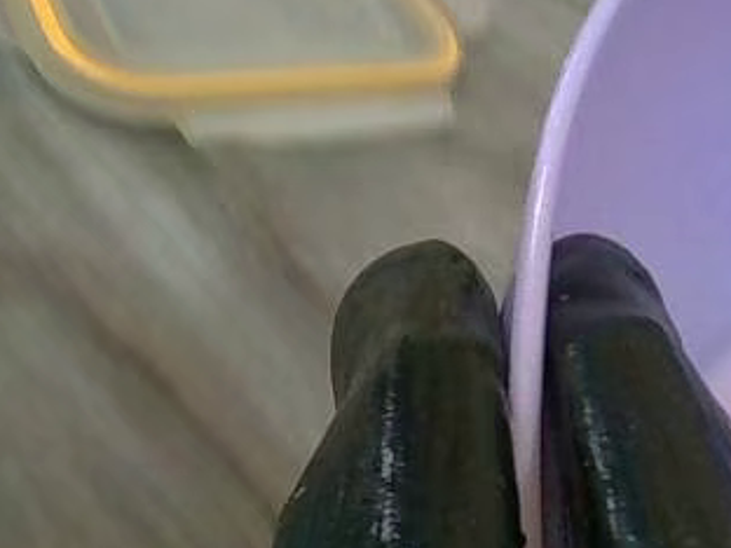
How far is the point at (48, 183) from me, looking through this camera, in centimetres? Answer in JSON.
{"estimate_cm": 22.3}

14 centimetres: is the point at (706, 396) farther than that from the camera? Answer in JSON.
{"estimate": false}

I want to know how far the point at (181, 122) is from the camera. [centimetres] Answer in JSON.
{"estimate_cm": 24.5}

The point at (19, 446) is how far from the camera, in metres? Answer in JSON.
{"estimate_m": 0.174}

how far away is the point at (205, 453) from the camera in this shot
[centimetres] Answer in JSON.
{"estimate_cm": 18.2}

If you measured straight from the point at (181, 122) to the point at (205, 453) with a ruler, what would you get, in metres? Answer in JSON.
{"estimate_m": 0.097}

